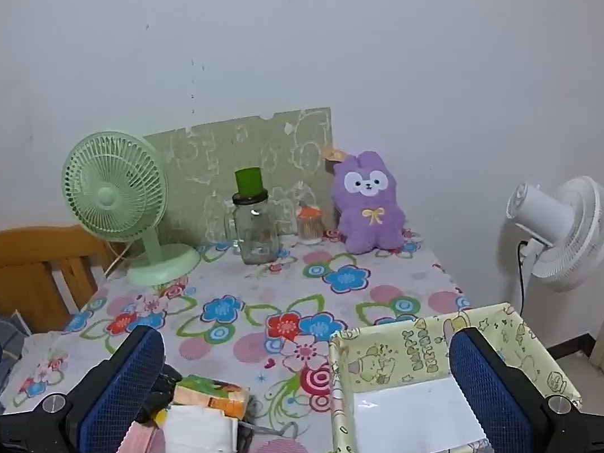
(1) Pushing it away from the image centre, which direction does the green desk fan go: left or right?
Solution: left
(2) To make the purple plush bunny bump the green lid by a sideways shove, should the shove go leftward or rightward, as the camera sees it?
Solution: leftward
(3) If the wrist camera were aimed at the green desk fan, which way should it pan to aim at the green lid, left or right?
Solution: right
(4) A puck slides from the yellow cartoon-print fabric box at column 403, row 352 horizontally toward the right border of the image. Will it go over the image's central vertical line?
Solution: no
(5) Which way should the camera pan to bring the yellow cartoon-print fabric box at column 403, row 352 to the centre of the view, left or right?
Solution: right
